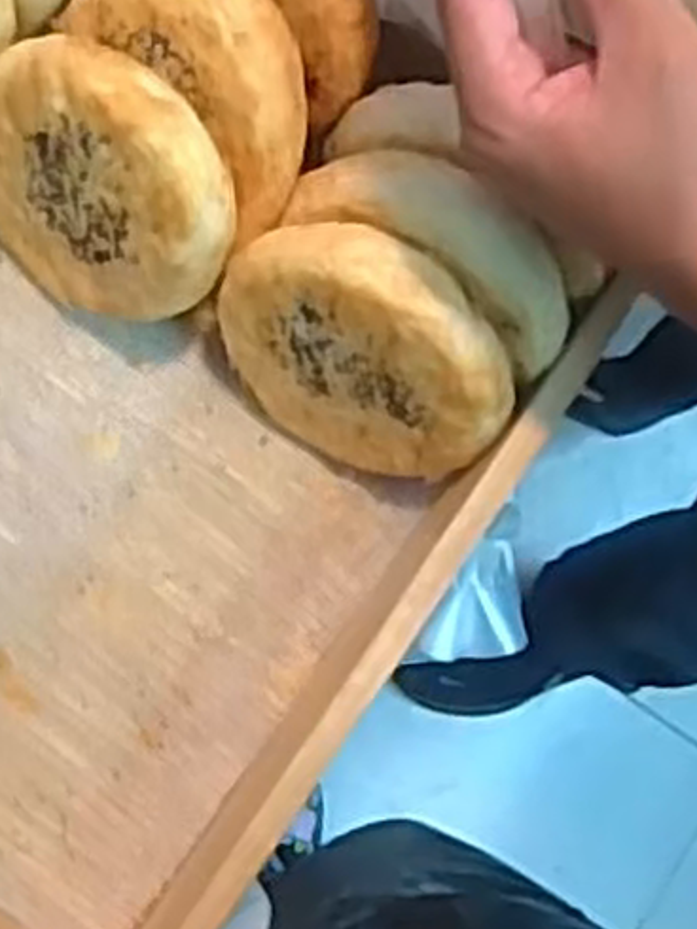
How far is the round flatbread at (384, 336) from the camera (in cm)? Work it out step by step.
Edges: (223, 350), (507, 352)
Actual size ≈ 11.0 cm
Size in the image = sqrt((507 - 223)^2 + (352 - 350)^2) = 284 px
Focal length ≈ 1390 px
Distance from the camera = focal length * actual size / size in the image = 1390 * 11.0 / 284 = 53.8 cm
